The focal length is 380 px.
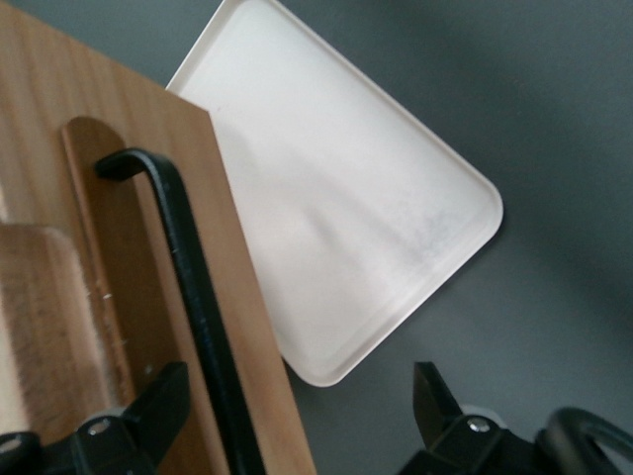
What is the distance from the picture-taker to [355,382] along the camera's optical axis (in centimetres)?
39.3

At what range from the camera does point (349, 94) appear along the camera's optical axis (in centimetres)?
38.4

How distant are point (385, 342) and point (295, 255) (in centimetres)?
12.9

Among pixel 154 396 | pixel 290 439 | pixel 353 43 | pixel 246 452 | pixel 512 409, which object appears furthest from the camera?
pixel 353 43

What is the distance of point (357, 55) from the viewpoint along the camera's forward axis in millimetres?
380

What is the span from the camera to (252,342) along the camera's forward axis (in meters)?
0.239

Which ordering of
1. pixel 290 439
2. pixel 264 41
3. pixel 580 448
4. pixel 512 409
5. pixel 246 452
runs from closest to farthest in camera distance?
pixel 580 448
pixel 246 452
pixel 290 439
pixel 512 409
pixel 264 41

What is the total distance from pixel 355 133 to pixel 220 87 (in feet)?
0.574

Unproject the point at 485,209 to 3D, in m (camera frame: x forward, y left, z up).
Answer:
(0.342, -0.147, 0.026)

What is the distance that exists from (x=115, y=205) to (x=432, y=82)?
0.984 feet

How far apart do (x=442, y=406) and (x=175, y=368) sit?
0.293 ft

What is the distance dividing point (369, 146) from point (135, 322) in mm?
283

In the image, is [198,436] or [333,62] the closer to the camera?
[198,436]

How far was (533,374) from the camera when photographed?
0.334 meters

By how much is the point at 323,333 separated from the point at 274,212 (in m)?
0.141

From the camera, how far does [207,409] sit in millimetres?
175

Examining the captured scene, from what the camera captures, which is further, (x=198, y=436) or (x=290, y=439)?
(x=290, y=439)

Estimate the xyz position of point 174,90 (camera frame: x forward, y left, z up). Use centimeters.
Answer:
(45.8, 17.7, 17.8)

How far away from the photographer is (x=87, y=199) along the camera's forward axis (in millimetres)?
160

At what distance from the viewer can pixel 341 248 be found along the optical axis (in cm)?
39.2

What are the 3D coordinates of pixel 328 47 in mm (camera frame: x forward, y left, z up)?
(382, -8, 191)

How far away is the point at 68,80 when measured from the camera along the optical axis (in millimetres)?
179

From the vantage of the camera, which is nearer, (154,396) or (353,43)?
(154,396)
